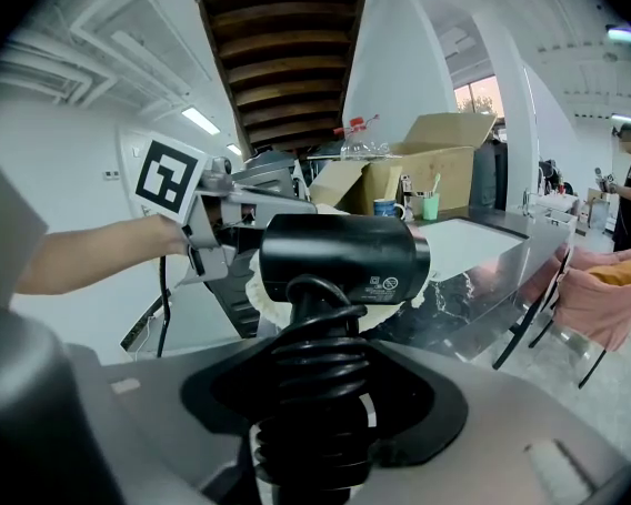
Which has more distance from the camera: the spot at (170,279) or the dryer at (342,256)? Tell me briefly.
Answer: Looks like the spot at (170,279).
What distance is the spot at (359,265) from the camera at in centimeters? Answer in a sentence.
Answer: I'd say 10.8 centimeters.
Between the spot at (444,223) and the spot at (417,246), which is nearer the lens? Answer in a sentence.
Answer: The spot at (417,246) sits closer.
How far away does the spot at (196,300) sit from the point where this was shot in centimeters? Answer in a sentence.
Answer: It's about 152.0 centimeters away.
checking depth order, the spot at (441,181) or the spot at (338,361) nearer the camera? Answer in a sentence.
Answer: The spot at (338,361) is closer.
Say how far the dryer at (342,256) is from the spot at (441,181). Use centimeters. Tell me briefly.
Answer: Estimated: 73.9 centimeters.
